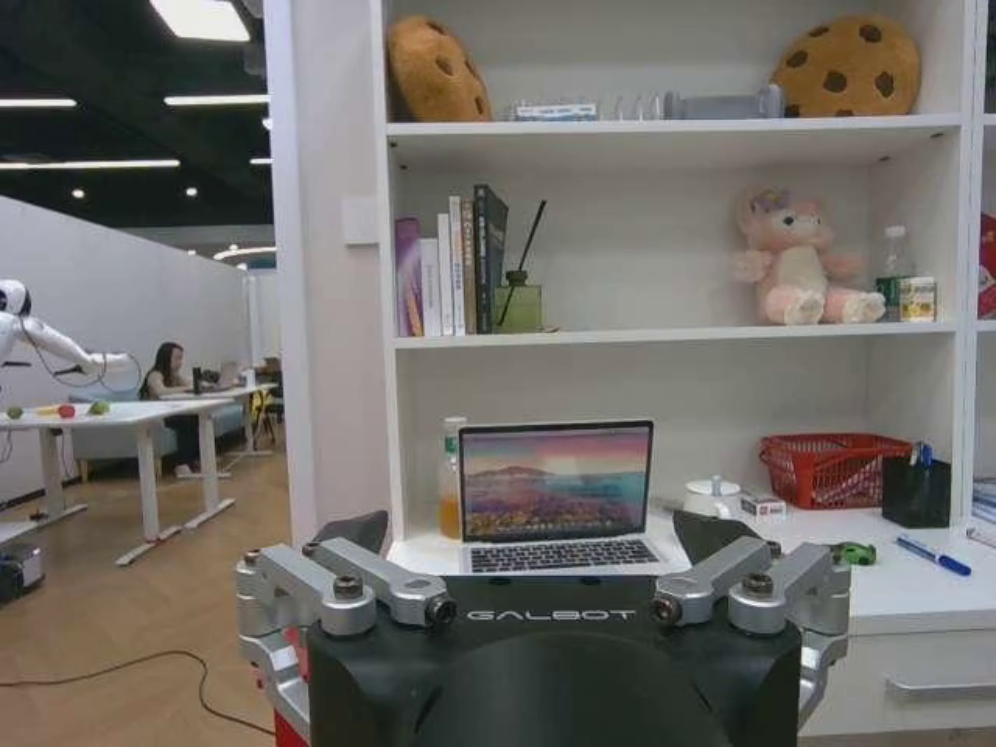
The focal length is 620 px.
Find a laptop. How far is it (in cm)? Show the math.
Position in the image: (556, 495)
Endpoints: (461, 500), (646, 497)
Size in the image = √((646 - 461)² + (500 - 497)²) = 185 px
Physical size ≈ 29.1 cm
Distance = focal length · physical size / size in the image = 620 · 29.1 / 185 = 97.5 cm
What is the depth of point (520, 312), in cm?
111.4
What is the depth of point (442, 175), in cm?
119.9
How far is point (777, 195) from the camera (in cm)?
117.6
